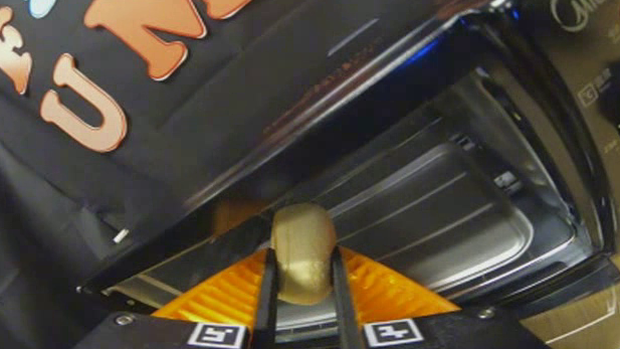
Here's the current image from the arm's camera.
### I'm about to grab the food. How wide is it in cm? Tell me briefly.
Somewhere near 2.6 cm.

